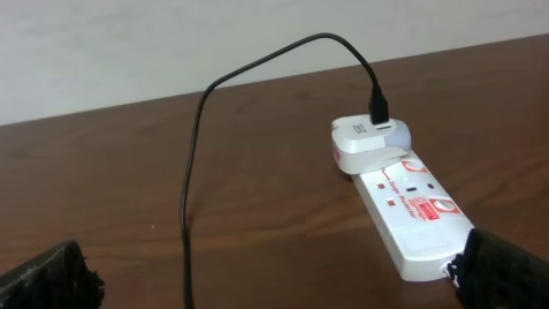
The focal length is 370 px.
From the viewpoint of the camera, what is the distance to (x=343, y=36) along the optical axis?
59.2 centimetres

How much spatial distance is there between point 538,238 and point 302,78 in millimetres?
389

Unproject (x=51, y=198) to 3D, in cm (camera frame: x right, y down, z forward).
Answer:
(-25.6, 5.1, 42.2)

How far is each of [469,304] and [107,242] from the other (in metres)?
0.336

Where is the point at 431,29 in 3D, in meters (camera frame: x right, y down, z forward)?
(0.254, -0.203, 0.601)

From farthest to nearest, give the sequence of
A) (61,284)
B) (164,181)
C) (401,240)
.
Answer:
(164,181) → (401,240) → (61,284)

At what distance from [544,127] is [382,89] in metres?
0.195

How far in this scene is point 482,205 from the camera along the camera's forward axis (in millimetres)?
327

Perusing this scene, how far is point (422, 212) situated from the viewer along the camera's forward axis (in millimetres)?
296

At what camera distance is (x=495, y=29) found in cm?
61.2

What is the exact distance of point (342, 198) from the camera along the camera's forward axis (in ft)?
1.165

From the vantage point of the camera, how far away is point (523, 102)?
456mm

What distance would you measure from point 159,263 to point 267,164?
0.155 metres

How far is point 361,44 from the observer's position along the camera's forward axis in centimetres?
60.2

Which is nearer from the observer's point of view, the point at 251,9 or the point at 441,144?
the point at 441,144

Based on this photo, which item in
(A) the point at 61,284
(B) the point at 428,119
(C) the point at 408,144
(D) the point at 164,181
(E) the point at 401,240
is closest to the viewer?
(A) the point at 61,284

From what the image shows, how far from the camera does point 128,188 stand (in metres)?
0.418

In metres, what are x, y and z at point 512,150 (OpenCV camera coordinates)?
(0.241, -0.004, 0.383)

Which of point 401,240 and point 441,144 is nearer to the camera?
point 401,240

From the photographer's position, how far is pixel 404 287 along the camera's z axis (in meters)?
0.272

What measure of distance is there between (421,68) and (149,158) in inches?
16.58

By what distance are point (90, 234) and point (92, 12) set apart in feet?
1.130
